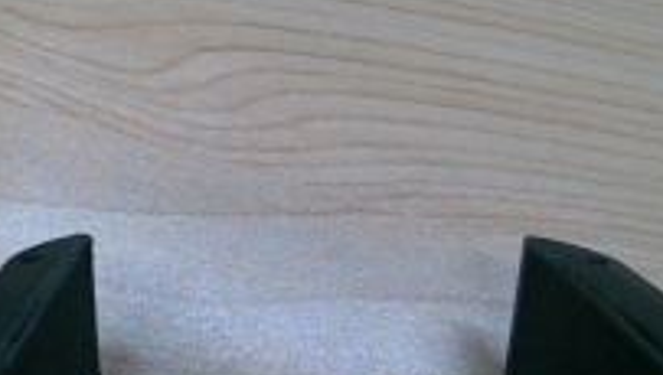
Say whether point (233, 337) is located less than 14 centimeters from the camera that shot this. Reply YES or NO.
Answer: YES
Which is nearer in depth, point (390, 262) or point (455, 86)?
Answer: point (390, 262)
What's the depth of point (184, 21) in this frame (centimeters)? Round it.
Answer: 14 centimeters
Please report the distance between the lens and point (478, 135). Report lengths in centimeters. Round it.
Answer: 13 centimeters
